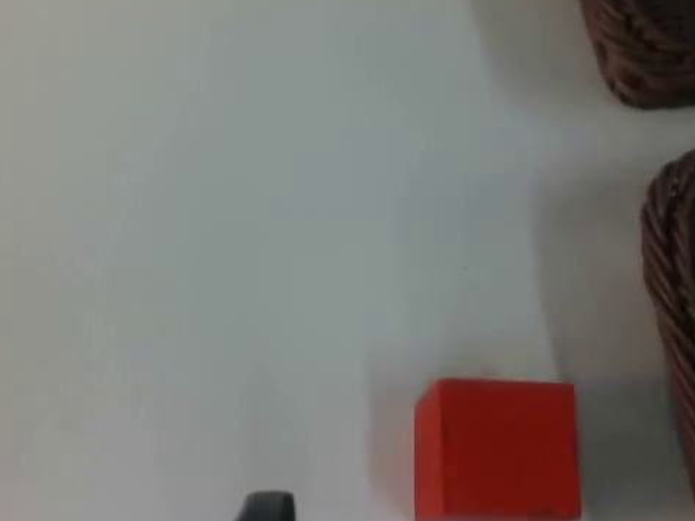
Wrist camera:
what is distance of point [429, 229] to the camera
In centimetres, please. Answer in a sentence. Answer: The camera's distance to point [429, 229] comes out to 39.3 cm.
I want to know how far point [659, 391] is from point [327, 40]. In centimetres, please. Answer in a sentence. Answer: Measured point to point, point [659, 391] and point [327, 40] are 21.5 cm apart.
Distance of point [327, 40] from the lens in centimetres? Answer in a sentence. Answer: Point [327, 40] has a depth from the camera of 42.4 cm.
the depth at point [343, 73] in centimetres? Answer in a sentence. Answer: From where the picture was taken, point [343, 73] is about 41.8 cm away.
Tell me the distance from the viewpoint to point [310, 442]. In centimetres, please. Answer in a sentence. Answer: Point [310, 442] has a depth from the camera of 35.2 cm.
